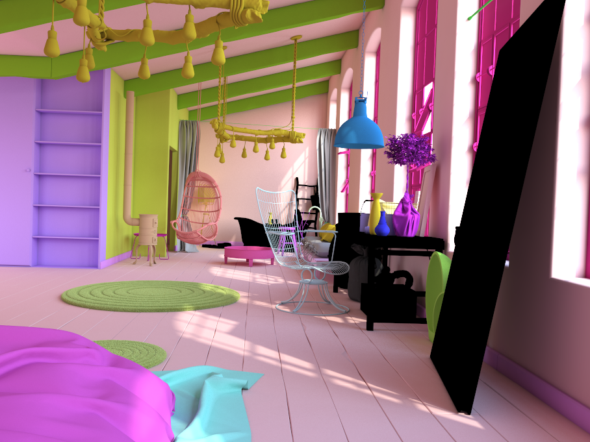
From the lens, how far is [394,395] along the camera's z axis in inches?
129

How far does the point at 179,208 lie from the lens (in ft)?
39.3

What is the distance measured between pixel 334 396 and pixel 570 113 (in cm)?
207

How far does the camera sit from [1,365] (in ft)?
7.06

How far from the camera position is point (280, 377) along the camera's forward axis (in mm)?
3535

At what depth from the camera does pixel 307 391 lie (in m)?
3.29

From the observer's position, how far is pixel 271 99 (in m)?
13.9

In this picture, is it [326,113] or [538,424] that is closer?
[538,424]

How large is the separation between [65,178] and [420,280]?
5698 mm

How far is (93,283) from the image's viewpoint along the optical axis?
7.12 metres

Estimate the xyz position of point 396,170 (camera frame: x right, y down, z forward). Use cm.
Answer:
(124, -62, 709)

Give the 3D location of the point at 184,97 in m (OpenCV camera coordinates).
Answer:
(-2.27, -2.54, 11.76)

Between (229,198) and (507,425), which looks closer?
(507,425)

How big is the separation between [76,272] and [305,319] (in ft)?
13.6

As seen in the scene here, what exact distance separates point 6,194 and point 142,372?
685cm

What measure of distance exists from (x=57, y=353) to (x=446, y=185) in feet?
12.1

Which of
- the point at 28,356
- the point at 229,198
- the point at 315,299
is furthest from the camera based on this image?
the point at 229,198

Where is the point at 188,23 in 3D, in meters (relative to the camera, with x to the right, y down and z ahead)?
(-0.73, -1.35, 3.91)

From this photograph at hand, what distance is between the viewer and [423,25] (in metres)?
6.79

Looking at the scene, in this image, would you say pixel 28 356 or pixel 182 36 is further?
pixel 182 36

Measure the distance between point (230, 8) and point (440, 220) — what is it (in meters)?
2.65

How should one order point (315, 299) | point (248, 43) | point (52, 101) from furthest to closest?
point (248, 43)
point (52, 101)
point (315, 299)

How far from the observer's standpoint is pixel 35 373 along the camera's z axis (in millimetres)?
2153
